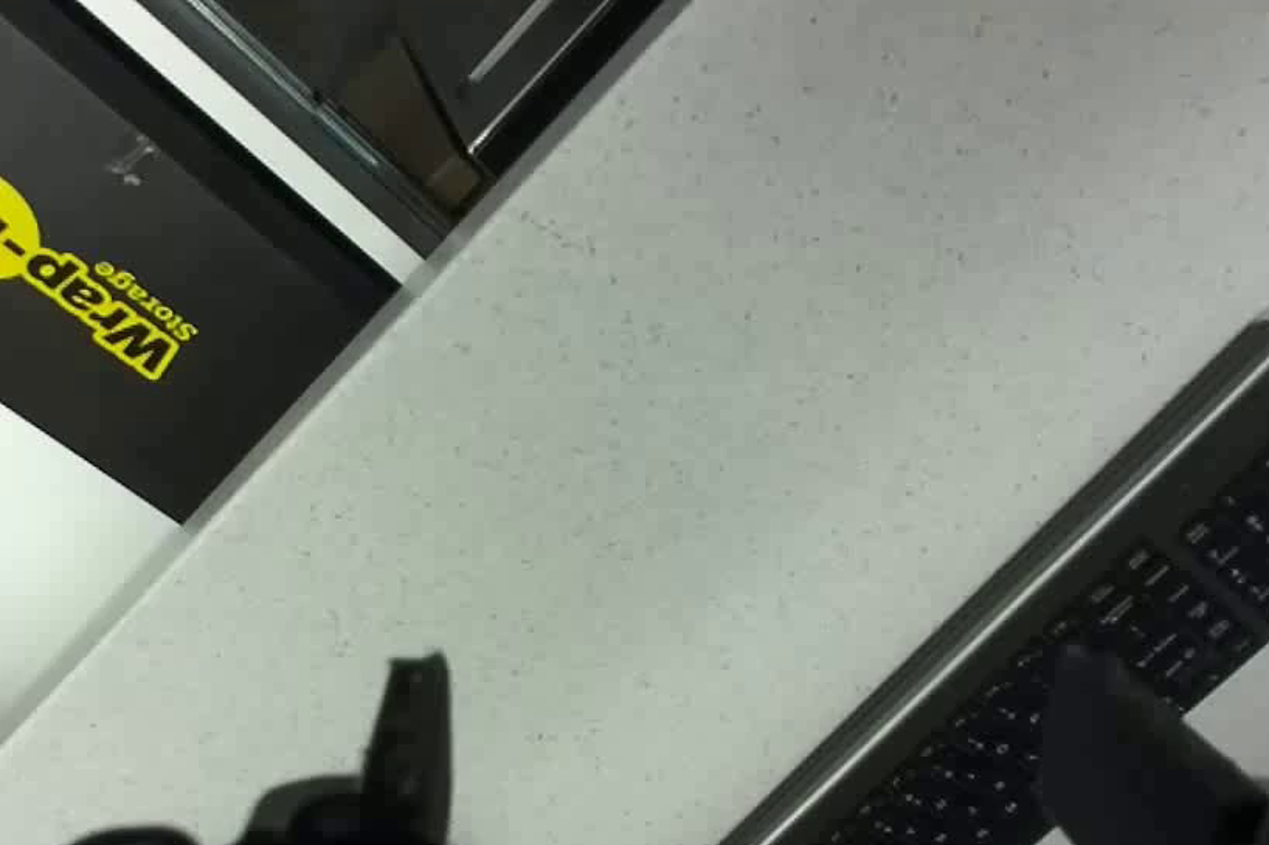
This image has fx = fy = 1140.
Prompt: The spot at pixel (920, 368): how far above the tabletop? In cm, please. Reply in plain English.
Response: It's 0.0 centimeters up.

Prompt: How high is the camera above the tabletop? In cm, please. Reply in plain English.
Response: The camera is at 36.9 centimeters.

